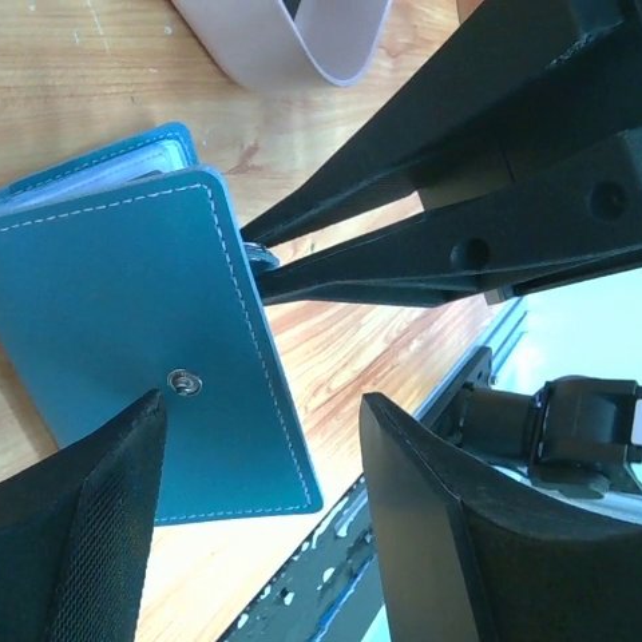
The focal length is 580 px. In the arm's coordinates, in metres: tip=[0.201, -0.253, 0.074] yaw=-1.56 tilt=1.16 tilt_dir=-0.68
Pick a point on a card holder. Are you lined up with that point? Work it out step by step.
Card holder: pixel (96, 250)
Going straight down, the gripper lands at: (268, 398)
Gap right in the image ≈ -0.038 m
Gap up in the image ≈ 0.036 m
Image right, in the arm's axes = (cos(yaw), sin(yaw)) = (cos(-1.56), sin(-1.56)) = (0.011, -1.000)
Image up, in the arm's axes = (-sin(yaw), cos(yaw)) = (1.000, 0.011)
Move = gap right * image right + gap up * image up = -0.038 * (0.011, -1.000) + 0.036 * (1.000, 0.011) = (0.036, 0.038) m
Target = tip + move = (0.201, -0.253) + (0.036, 0.038) = (0.237, -0.215) m
Length of the move = sqrt(0.036^2 + 0.038^2) = 0.052 m
Lined up (within 0.02 m)? 0.052 >= 0.02, so no
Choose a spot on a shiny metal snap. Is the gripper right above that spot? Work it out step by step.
Shiny metal snap: pixel (183, 381)
Going straight down, the gripper lands at: (268, 398)
Gap right in the image ≈ -0.017 m
Gap up in the image ≈ 0.005 m
Image right, in the arm's axes = (cos(yaw), sin(yaw)) = (cos(-1.56), sin(-1.56)) = (0.011, -1.000)
Image up, in the arm's axes = (-sin(yaw), cos(yaw)) = (1.000, 0.011)
Move = gap right * image right + gap up * image up = -0.017 * (0.011, -1.000) + 0.005 * (1.000, 0.011) = (0.005, 0.017) m
Target = tip + move = (0.201, -0.253) + (0.005, 0.017) = (0.206, -0.236) m
Length of the move = sqrt(0.005^2 + 0.017^2) = 0.018 m
Lined up (within 0.02 m)? 0.018 < 0.02, so yes
